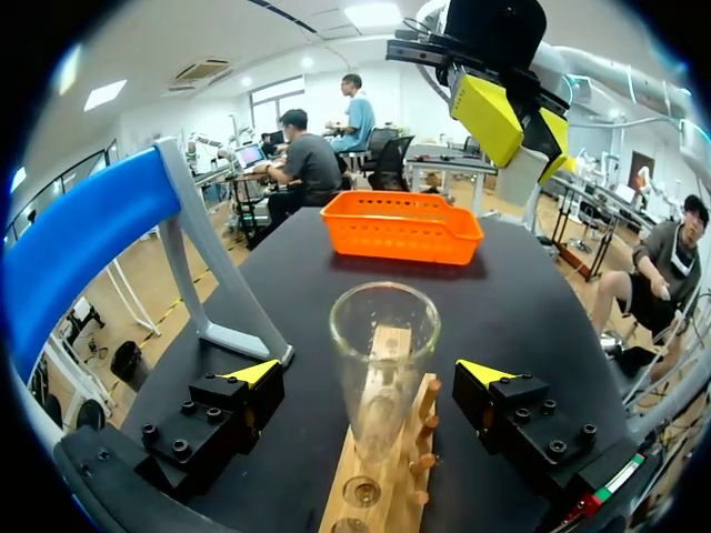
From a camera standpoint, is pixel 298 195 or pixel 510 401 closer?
pixel 510 401

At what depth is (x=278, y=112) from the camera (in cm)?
453.8

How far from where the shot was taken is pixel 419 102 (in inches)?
149.37

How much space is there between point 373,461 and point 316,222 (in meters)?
0.565

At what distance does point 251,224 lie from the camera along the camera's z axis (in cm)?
225.4

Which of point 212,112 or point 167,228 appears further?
point 212,112

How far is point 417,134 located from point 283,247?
4901 millimetres

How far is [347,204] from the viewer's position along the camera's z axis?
517 mm

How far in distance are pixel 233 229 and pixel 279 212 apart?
3.642 ft

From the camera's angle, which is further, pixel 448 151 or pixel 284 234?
pixel 448 151

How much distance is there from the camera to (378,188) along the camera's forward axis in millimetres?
1365

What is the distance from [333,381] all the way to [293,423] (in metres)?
0.067

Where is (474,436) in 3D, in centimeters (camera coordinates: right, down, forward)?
(10.8, 16.0, 17.9)

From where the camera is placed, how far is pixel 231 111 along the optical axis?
4.017 metres

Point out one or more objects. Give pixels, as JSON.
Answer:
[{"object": "test tube", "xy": [383, 368]}]

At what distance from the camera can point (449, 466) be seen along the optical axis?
15.8 centimetres

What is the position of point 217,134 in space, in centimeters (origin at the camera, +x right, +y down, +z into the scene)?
(-342.0, -326.7, 382.2)

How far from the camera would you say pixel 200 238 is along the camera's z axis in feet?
0.545
